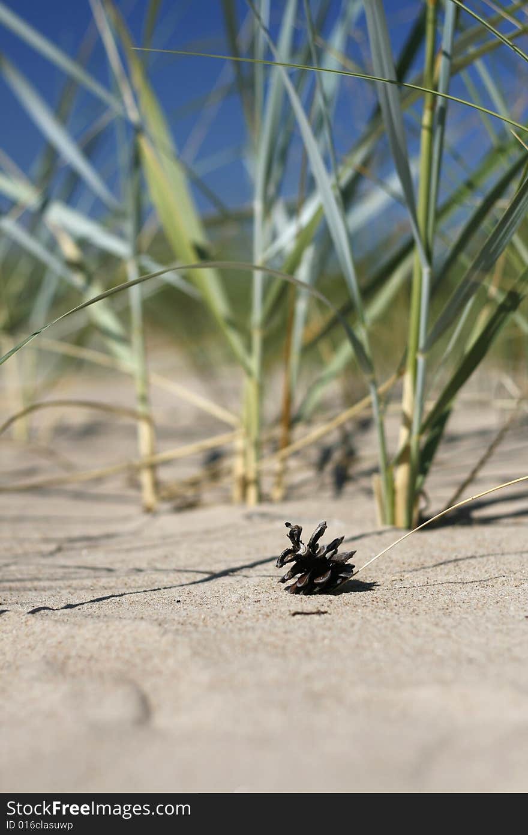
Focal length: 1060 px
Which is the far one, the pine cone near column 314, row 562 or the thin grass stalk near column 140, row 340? The thin grass stalk.
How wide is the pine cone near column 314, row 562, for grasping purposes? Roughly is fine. About 4 cm.
